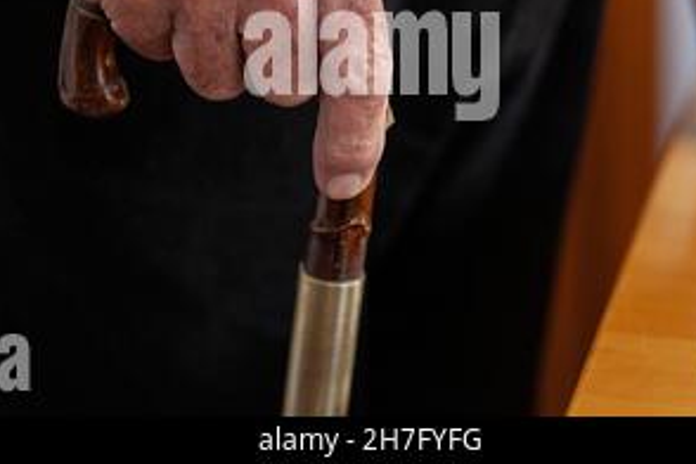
In the actual world, the wooden cane handle located at (x=112, y=95) is how far from the cane shaft located at (x=323, y=346) (millimetres)? Answer in JSON. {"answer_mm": 116}
Compute the depth of the wooden cane handle located at (x=112, y=95) in camera coordinates. I need it in millimetres. Answer in JSON. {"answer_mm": 868}
what depth is the cane shaft at
I need it in millimetres. Answer in JSON. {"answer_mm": 900}
Does the spot at pixel (x=247, y=200) appear deeper in the image than the walking cane located at (x=323, y=245)? Answer in JSON. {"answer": true}
Give the depth of the spot at pixel (x=237, y=17) relative to the camera. I need it in millimetres. Answer in JSON. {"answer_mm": 817}
I want to know how far the spot at pixel (x=24, y=292) is from the camera. I need it in millimetres. Answer in JSON. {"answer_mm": 1050}
